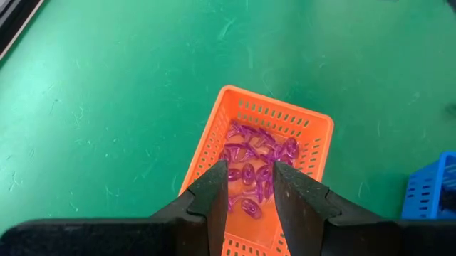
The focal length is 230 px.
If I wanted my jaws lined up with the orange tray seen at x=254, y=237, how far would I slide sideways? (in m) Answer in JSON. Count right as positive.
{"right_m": 0.015}
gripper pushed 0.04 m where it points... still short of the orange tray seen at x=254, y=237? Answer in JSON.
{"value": true}
